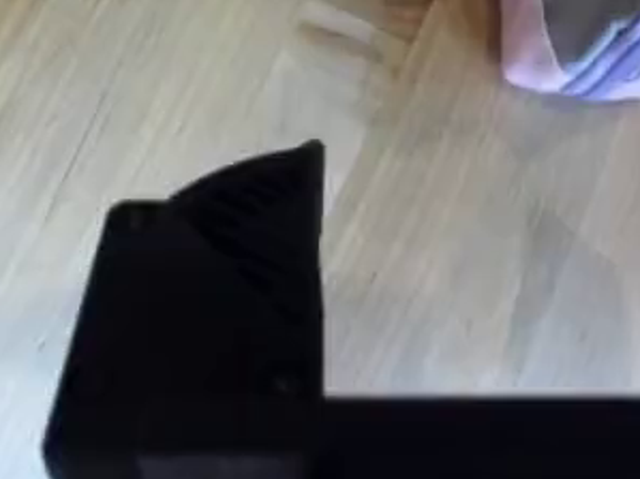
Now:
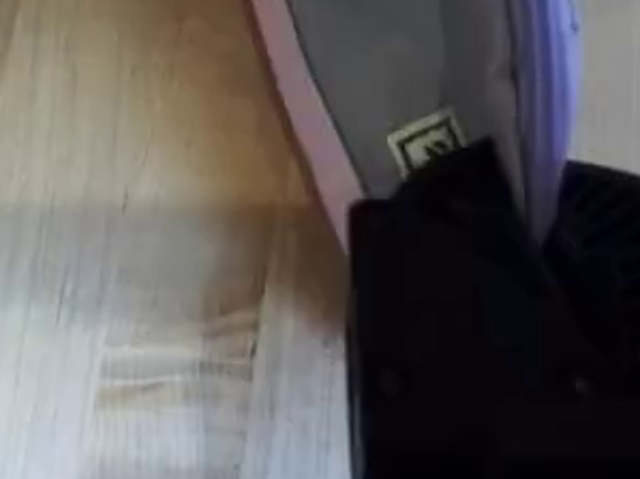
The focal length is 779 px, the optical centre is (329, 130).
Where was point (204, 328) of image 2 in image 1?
[384, 9]
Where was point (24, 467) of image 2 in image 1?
[236, 51]
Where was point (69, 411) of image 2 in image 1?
[276, 28]
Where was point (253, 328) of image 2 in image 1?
[418, 23]
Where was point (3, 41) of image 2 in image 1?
out of view
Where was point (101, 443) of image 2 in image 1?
[291, 56]
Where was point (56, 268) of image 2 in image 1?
out of view
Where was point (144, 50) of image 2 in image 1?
out of view
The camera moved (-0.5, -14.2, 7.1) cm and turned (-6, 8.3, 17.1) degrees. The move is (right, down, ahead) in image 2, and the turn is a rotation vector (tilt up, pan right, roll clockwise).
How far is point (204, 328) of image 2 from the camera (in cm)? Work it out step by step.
Match in image 1: (384, 9)
Lens distortion: small
Without the rotation = (384, 9) rotated by (6, -8.3, -17.1) degrees = (221, -70)
Disparity in y = -70 - 328 = -398 px
Pixels from centre = -70 - 130 = -200 px
Depth = (focal length * move down - pixels from centre * move ahead) / disparity = (779 * (-14.2) - (-200) * 7.1) / (-398) = (-11061.8 - (-1420)) / (-398) = -9641.8 / (-398) = 24.2 cm
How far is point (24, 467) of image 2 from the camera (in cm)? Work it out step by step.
Match in image 1: (236, 51)
Lens distortion: small
Without the rotation = (236, 51) rotated by (6, -8.3, -17.1) degrees = (85, 15)
Disparity in y = 15 - 467 = -452 px
Pixels from centre = 15 - 130 = -115 px
Depth = (focal length * move down - pixels from centre * move ahead) / disparity = (779 * (-14.2) - (-115) * 7.1) / (-452) = (-11061.8 - (-816.5)) / (-452) = -10245.3 / (-452) = 22.7 cm
